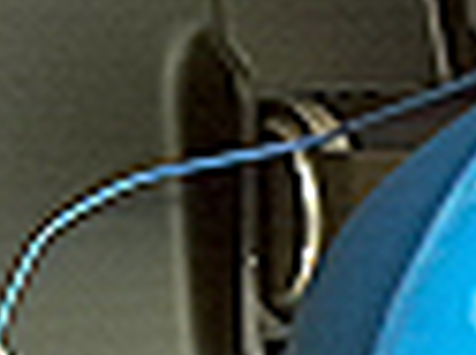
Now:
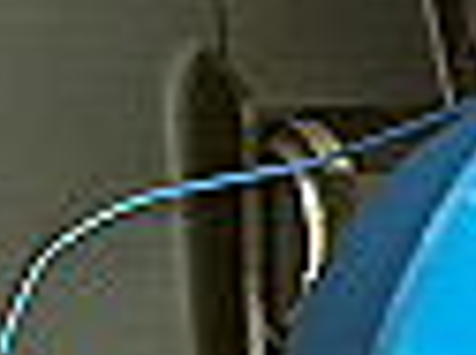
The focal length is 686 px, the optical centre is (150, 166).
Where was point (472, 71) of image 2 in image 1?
[471, 56]
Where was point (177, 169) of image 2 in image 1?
[176, 148]
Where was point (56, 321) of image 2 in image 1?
[55, 302]
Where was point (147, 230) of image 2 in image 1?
[146, 208]
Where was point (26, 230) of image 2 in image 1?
[25, 208]
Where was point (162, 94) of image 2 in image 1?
[160, 75]
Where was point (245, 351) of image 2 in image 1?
[239, 329]
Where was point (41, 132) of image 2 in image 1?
[39, 113]
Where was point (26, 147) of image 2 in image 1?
[23, 128]
